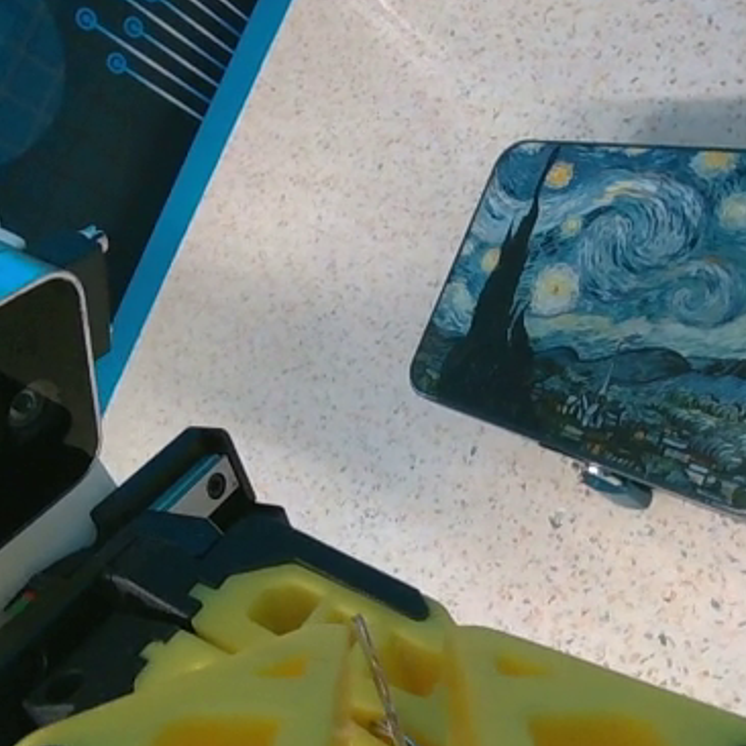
estimated depth of the tin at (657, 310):
29.7 cm
the tin lateral side vs the fingertips:
right
